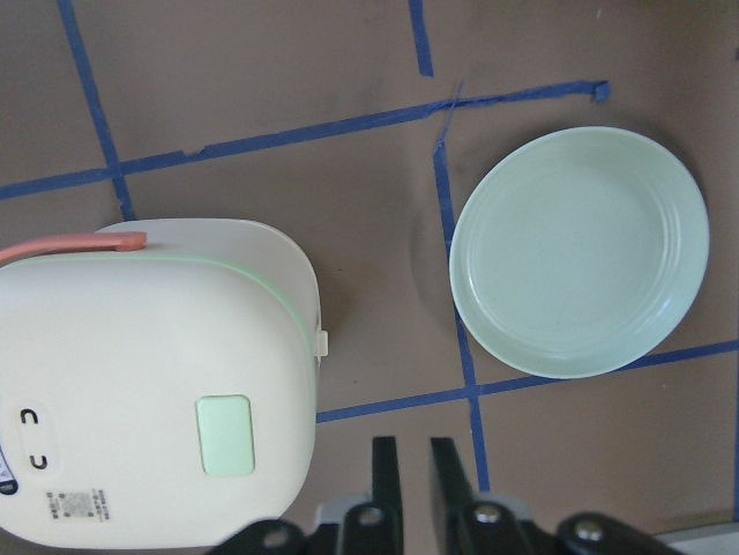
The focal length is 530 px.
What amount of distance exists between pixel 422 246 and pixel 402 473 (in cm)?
21.3

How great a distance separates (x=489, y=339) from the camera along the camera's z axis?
0.430m

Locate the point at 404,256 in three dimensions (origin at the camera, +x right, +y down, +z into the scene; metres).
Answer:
(0.023, -0.014, 0.430)

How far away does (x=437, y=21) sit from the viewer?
0.380m

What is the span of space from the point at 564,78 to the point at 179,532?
387 mm

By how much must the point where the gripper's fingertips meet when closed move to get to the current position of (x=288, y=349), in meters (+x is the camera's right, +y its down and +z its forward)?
(-0.055, -0.022, 0.109)

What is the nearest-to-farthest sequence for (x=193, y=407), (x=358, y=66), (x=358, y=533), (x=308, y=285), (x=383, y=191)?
(x=358, y=533) < (x=193, y=407) < (x=308, y=285) < (x=358, y=66) < (x=383, y=191)

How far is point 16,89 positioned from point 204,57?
5.51 inches

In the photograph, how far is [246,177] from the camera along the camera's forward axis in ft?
1.340

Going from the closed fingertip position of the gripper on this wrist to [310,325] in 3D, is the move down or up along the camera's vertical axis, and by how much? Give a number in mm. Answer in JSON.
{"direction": "up", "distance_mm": 30}

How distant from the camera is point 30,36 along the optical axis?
0.375 m

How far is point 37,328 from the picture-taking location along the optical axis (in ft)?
0.802

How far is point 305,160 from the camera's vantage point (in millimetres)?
406

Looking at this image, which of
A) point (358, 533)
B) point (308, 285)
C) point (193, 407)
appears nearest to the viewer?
point (358, 533)

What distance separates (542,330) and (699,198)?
6.02 inches

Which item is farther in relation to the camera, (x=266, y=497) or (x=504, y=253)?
(x=504, y=253)

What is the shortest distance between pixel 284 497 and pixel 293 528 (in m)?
0.186

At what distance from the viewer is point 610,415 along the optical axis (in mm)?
476

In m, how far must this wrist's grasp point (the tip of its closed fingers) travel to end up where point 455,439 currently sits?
0.337

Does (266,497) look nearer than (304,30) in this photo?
Yes

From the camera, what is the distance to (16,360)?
9.73 inches

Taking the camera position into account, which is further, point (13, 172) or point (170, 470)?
point (13, 172)

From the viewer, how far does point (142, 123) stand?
1.297 ft

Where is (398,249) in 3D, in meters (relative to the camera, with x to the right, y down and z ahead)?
(0.018, -0.020, 0.428)

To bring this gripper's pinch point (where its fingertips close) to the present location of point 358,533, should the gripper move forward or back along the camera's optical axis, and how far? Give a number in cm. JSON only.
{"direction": "back", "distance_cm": 5.2}

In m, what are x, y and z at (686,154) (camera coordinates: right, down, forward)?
(0.240, -0.093, 0.412)

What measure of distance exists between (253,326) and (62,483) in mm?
127
